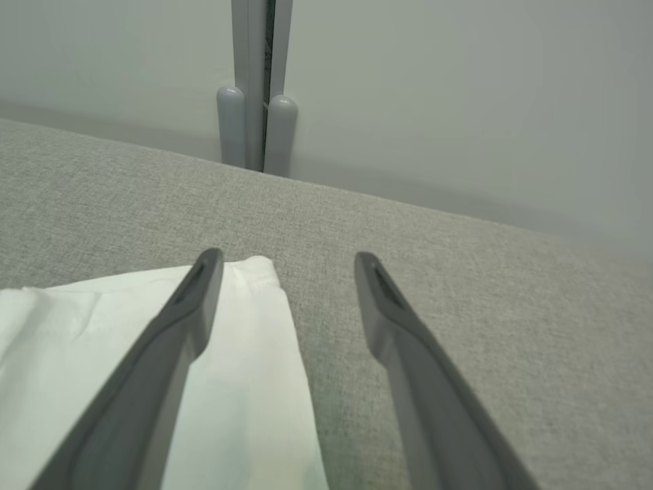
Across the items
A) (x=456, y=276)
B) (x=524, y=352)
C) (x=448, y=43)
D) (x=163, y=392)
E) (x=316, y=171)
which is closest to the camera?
(x=163, y=392)

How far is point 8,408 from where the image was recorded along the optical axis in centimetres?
11.1

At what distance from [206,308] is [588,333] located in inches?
8.49

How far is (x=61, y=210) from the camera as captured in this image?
167 mm

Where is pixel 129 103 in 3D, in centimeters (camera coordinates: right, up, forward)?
(-27.4, 19.8, 43.2)

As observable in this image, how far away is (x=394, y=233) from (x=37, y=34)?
46.9 centimetres

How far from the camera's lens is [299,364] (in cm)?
14.8

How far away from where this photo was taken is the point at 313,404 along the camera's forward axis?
140 mm

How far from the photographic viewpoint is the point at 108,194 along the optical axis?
0.181m

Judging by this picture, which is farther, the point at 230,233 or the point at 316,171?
the point at 316,171

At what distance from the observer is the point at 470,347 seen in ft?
0.570

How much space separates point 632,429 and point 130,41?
1.734ft

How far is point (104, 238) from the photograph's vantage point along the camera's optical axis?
162 mm

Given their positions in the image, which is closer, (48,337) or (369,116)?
(48,337)

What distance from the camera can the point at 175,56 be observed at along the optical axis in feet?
1.204

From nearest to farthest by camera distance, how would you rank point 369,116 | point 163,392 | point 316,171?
1. point 163,392
2. point 369,116
3. point 316,171

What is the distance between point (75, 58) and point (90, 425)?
19.41 inches

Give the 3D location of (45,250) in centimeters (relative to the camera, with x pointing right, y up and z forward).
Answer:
(-14.1, -0.3, 15.1)

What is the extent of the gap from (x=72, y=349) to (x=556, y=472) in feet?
0.702

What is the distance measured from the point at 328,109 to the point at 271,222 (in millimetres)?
258

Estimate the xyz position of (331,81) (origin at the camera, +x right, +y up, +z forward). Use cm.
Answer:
(0.6, 18.2, 36.9)

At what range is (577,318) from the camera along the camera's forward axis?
0.671ft

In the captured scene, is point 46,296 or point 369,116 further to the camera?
point 369,116
